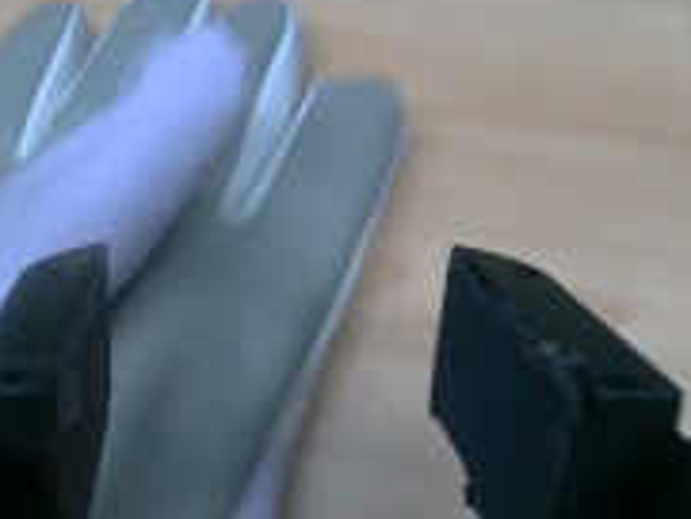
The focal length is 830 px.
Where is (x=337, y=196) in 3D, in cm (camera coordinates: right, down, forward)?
(-0.3, -1.4, 19.5)

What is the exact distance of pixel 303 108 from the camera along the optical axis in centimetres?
21.1

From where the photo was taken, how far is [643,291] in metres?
0.21

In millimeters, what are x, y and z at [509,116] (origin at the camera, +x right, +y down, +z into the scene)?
(43, -38, 236)

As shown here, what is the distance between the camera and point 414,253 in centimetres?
21.0

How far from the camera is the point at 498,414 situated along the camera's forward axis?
9.0 cm

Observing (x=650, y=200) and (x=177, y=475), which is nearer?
(x=177, y=475)

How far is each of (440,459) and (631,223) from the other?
7.9cm

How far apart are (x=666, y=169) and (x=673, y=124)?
16mm

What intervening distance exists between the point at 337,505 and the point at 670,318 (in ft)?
0.28

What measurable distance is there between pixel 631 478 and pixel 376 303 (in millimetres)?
125

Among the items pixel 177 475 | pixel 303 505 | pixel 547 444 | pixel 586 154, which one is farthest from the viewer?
pixel 586 154

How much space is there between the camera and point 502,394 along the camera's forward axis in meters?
0.09

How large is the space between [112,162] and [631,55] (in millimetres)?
161

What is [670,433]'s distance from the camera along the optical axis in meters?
0.08

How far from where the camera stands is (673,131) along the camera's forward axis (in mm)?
233

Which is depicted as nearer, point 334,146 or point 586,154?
point 334,146

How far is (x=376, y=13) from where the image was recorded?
0.854 ft

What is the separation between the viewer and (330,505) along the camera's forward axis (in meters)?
0.17

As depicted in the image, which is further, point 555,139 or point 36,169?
point 555,139

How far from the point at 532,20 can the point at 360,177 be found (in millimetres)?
92

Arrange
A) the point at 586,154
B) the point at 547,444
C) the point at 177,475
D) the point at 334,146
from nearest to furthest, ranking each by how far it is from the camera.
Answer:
the point at 547,444 → the point at 177,475 → the point at 334,146 → the point at 586,154

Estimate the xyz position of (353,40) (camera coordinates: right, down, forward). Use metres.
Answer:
(0.001, -0.065, 0.253)
